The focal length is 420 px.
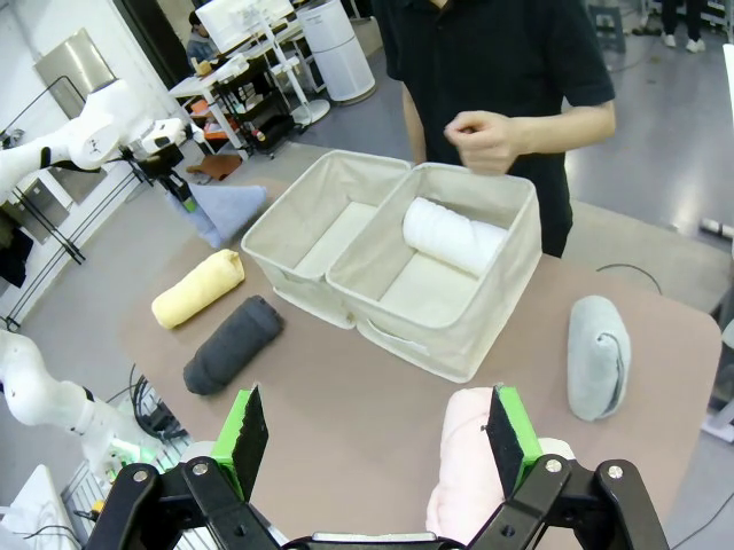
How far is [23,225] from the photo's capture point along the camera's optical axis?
3.007 metres

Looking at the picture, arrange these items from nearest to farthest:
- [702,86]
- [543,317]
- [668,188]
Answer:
1. [543,317]
2. [668,188]
3. [702,86]

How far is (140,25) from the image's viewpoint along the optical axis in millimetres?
3111

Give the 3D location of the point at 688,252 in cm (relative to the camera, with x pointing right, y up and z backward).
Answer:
(143.1, 14.5, -146.3)

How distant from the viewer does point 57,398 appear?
667 millimetres

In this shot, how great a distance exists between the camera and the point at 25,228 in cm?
303.2

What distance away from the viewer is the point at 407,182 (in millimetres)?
676

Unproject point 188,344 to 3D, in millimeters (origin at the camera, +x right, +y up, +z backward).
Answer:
(-375, -124, -821)

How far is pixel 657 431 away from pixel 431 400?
0.324 m

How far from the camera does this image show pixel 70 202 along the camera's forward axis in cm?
333.3

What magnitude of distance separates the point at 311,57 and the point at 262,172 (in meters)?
1.187

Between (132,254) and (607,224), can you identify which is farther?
(132,254)

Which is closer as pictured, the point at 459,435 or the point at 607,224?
the point at 459,435

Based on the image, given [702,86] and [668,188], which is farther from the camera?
[702,86]

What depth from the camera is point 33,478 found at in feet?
2.671

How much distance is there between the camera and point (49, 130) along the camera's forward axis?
292.5 cm

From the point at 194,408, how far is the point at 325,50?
2.956 metres

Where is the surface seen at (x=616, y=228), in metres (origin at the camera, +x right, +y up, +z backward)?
(1.148, 0.261, -1.675)

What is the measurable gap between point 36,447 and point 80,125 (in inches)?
106.46

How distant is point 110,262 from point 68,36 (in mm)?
2296

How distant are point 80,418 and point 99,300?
2497mm

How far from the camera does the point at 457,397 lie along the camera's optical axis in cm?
51.0

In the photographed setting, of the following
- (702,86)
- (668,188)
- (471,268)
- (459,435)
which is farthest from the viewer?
(702,86)
